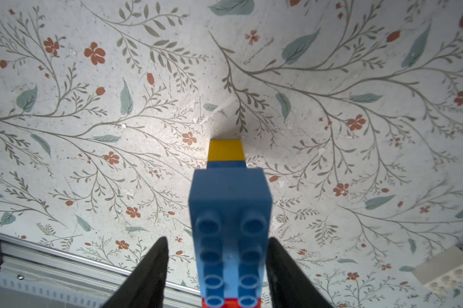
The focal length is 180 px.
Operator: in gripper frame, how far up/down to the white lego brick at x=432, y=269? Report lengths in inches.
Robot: down: 7 in
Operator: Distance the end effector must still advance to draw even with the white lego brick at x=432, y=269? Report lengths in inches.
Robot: 4 in
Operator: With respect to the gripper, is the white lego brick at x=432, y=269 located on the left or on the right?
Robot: right
